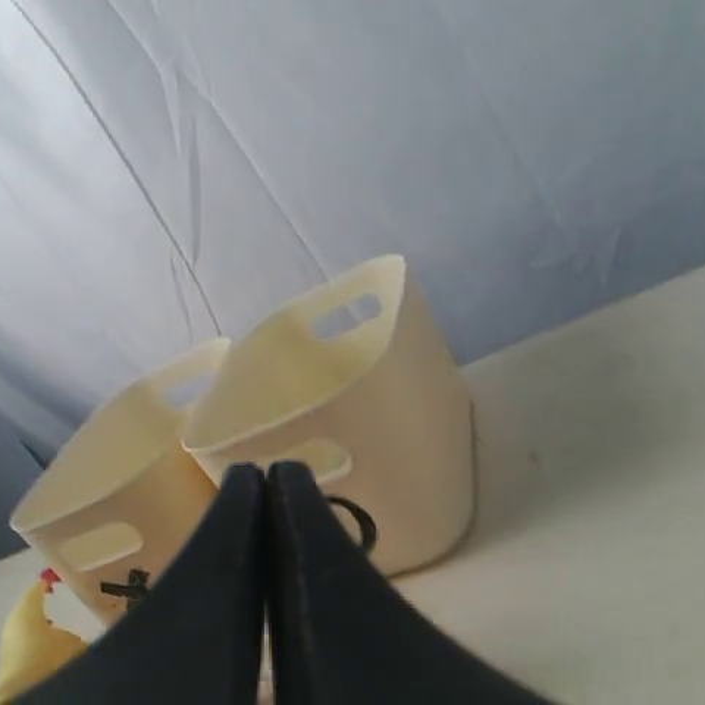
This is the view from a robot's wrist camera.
Prompt: In the wrist camera image, what side-to-side and up-down translation aligns the tool tip with the chicken at (35, 652)? Tell me briefly.
Response: I'd say 15.1 cm left and 30.9 cm down.

